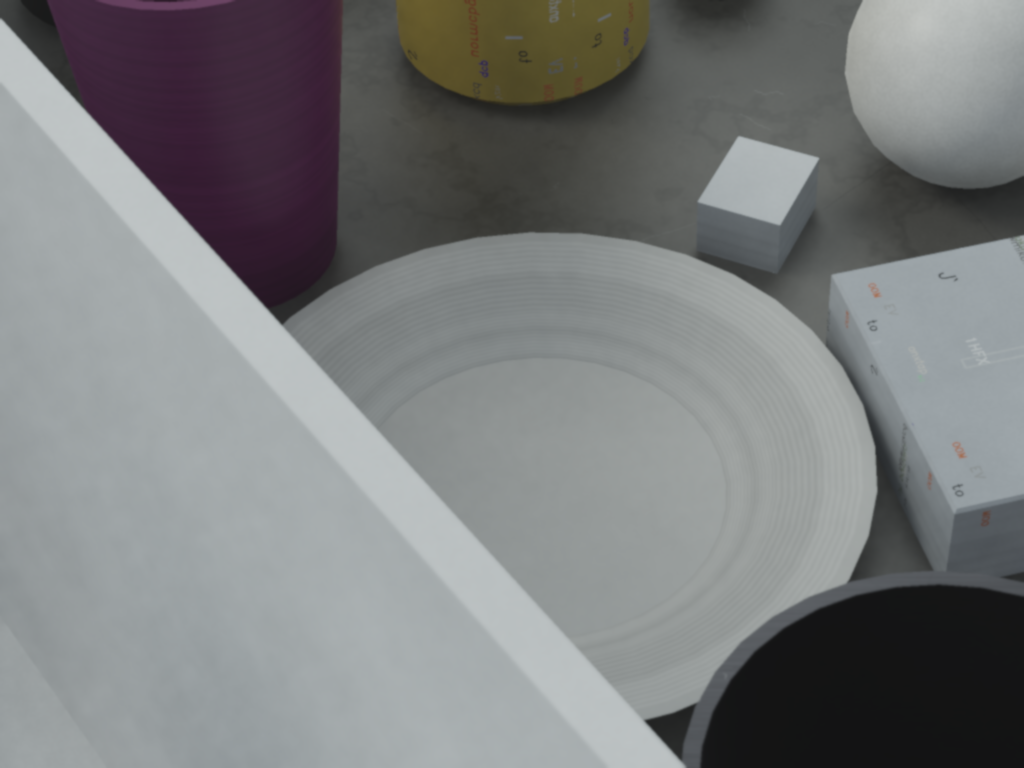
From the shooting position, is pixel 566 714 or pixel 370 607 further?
pixel 370 607

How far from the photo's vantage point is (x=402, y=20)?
691 mm

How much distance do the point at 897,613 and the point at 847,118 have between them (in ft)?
0.94

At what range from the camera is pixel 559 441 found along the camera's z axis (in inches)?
23.35

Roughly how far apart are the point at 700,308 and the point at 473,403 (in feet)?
0.21

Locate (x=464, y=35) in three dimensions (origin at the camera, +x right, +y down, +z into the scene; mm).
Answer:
(-13, -97, 669)

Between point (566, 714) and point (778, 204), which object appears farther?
point (778, 204)

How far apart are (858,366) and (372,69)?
19.1 centimetres

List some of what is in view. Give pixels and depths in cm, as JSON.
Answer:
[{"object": "plate", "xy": [613, 438], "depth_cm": 59.3}]

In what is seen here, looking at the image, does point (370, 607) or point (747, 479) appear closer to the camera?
point (370, 607)

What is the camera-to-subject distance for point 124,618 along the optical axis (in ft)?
1.46

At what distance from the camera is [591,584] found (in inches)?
22.09

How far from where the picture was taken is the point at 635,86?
0.69 m

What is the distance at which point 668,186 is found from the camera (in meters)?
0.66

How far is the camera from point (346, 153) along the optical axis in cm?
67.8

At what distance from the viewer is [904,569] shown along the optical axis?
566 mm

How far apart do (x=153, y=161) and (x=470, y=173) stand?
0.361 feet

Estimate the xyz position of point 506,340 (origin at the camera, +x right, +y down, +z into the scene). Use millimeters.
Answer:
(-1, -11, 615)
